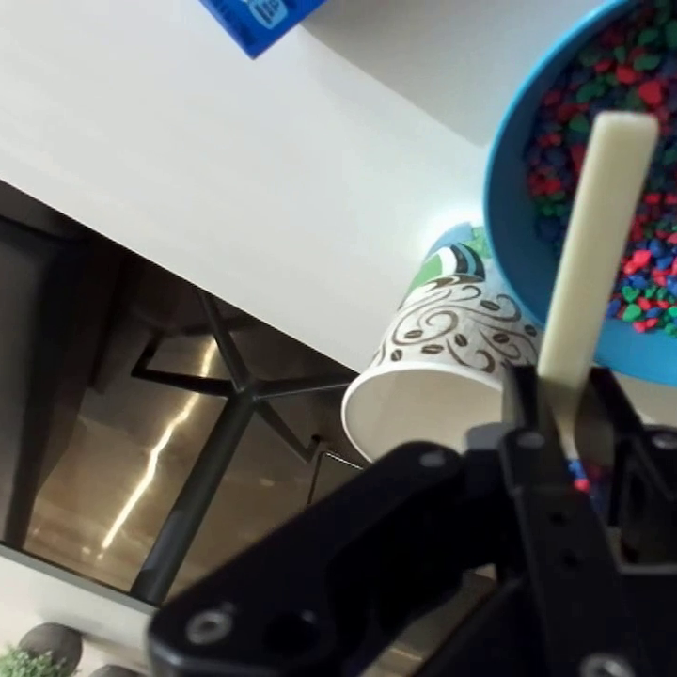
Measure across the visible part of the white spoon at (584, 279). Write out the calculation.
True size ≈ 1.2 cm
Edges: (557, 273), (613, 287)
Apparent size = sqrt((613 - 557)^2 + (287 - 273)^2) = 58 px
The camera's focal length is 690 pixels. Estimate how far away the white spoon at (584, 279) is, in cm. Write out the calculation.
Distance = focal length * true size / apparent size = 690 * 1.2 / 58 = 14.3 cm
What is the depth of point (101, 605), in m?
1.003
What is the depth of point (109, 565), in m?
2.982
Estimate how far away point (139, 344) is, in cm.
183.3
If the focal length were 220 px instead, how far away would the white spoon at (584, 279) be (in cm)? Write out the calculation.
Distance = focal length * true size / apparent size = 220 * 1.2 / 58 = 4.6 cm
